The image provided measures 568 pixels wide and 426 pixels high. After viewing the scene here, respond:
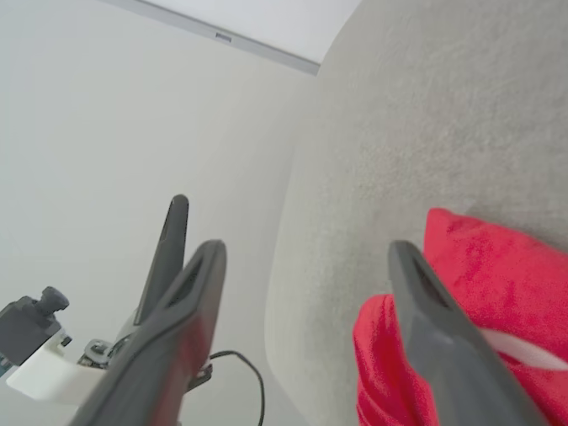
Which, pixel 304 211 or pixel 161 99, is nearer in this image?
pixel 304 211

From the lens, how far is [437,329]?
7.4cm

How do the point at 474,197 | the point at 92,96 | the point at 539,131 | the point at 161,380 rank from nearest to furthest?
the point at 161,380 < the point at 539,131 < the point at 474,197 < the point at 92,96

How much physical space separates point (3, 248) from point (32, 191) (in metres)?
0.125

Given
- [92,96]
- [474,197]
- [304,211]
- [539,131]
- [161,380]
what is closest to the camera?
[161,380]

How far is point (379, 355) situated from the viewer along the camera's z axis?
21.1cm

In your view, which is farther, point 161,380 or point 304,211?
point 304,211

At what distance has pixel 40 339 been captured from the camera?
255mm

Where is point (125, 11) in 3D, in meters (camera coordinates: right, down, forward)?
(-0.302, -0.386, 0.810)

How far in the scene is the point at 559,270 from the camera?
13.4 centimetres

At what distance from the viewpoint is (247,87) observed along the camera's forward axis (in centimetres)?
87.1

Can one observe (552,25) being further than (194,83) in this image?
No

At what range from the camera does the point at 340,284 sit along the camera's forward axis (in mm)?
327

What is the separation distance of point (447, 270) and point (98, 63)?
0.811 m

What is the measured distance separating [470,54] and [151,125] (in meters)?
0.712

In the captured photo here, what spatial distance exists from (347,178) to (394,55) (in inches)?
4.07

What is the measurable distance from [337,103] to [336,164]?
81 mm

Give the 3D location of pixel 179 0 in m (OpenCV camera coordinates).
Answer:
(-0.222, -0.454, 0.902)

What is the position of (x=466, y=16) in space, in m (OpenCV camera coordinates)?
(0.106, -0.115, 0.238)

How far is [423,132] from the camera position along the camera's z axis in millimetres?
253

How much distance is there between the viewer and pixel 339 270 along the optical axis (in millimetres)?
335

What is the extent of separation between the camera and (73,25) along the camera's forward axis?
786mm

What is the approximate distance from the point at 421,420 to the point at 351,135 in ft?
0.806
